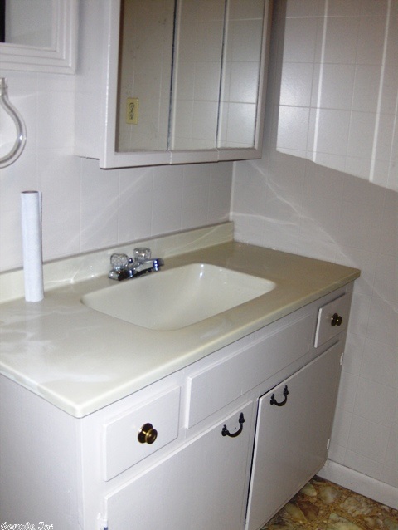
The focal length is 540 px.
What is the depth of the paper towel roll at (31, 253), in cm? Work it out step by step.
Edge pixels: (30, 191), (33, 302)
Real size ≈ 28.0 cm
Size in pixels = √((33 - 30)² + (302 - 191)²) = 111 px
Depth = focal length × real size / size in pixels = 540 × 28.0 / 111 = 136.2 cm
